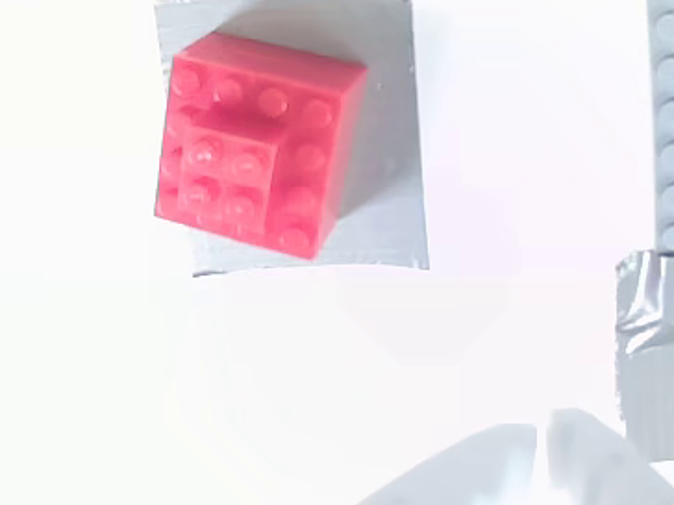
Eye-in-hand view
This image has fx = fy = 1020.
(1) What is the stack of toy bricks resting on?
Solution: A patch of silver tape
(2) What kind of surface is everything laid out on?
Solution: It is a plain, bright white surface.
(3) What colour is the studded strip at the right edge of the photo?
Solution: Grey
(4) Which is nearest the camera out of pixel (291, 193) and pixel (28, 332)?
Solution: pixel (291, 193)
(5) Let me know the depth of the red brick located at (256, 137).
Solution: approx. 6.6 in
